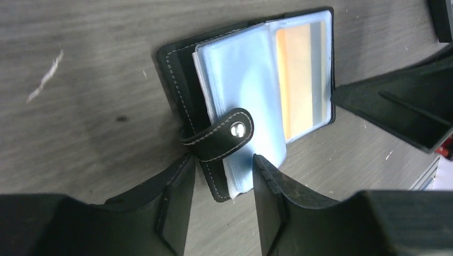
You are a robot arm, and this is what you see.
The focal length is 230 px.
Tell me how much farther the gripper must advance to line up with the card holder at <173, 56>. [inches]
1.1 in
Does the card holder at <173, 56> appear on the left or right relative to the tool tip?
left
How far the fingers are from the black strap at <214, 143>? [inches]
1.0 in
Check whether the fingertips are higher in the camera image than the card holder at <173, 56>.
no
